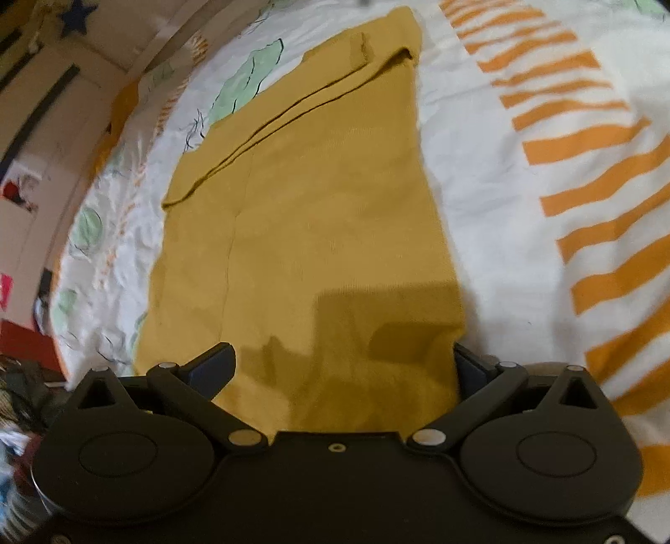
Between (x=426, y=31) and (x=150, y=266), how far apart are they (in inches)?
18.71

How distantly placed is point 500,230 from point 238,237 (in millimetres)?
221

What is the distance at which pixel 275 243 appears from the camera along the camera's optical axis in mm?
238

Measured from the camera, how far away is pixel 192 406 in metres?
0.07

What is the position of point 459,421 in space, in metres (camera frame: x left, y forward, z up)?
(-0.027, 0.062, -0.033)

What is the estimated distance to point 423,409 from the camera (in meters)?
0.13

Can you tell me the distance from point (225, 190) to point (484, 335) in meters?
0.32

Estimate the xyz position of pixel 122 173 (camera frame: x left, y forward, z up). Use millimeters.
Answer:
(652, 735, 307)

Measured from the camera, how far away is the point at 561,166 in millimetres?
132

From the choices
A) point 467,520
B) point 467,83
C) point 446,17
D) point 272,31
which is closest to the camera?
point 467,520

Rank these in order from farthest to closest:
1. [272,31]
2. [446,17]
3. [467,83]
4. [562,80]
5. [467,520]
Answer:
[272,31] → [446,17] → [467,83] → [562,80] → [467,520]

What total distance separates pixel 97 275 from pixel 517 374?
2.859ft

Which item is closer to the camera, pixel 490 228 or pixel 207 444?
pixel 207 444

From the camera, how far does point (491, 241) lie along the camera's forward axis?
144mm

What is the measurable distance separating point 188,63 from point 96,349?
1134 millimetres

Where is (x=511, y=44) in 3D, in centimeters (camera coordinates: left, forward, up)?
(-14.3, 17.7, 19.3)

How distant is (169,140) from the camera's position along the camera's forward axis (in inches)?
24.42

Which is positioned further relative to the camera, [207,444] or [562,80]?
[562,80]

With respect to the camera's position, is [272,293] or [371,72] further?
[371,72]

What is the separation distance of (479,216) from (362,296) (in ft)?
0.25

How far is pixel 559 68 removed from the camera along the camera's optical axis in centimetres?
14.5

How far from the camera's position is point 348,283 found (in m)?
0.18

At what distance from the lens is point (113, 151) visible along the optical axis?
827 mm
